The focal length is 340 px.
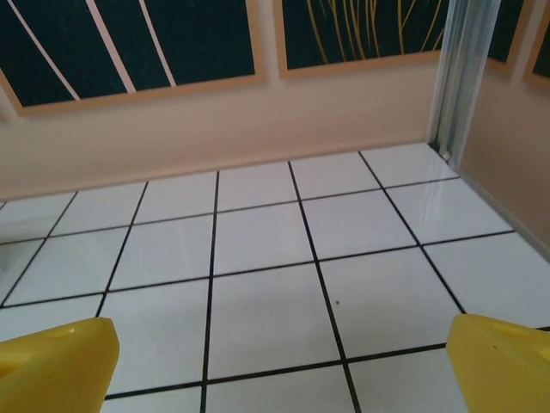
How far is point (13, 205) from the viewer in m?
0.462

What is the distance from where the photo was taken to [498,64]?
15.90 inches

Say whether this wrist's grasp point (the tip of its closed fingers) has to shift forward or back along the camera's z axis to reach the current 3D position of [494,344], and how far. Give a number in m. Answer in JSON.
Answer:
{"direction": "back", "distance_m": 0.019}

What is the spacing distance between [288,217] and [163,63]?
0.830ft

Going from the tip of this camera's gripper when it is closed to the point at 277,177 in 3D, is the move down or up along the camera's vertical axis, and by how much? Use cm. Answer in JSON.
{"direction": "up", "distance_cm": 7.7}

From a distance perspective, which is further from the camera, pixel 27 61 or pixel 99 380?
pixel 27 61

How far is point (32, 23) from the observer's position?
0.388 meters

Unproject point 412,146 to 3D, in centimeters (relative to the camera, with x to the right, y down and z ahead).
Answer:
(19.4, -8.9, 47.6)

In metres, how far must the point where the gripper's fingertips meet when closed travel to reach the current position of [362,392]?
0.164

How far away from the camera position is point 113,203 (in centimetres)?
43.8

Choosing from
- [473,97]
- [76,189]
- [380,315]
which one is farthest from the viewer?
[76,189]

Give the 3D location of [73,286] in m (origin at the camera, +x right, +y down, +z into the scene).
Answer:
(-0.195, 0.074, 0.326)

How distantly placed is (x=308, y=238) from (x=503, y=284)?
0.566 feet

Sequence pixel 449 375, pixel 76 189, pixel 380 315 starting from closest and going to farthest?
pixel 449 375
pixel 380 315
pixel 76 189

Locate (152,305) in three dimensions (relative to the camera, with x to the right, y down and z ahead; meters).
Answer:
(-0.108, 0.084, 0.298)

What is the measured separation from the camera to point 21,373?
0.063 meters

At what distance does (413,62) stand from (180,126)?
333 millimetres

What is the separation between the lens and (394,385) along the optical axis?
8.80 inches

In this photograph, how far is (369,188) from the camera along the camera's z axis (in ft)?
1.329

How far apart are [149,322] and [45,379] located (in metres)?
0.233

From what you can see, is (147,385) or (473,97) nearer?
(147,385)

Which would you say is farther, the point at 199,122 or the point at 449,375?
the point at 199,122

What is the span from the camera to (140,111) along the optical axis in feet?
1.498

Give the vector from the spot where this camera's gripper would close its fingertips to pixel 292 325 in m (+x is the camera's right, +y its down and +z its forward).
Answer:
(0.012, 0.057, 0.175)

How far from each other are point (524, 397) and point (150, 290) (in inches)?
11.71

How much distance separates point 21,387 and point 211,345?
213 millimetres

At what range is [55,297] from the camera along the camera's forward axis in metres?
0.318
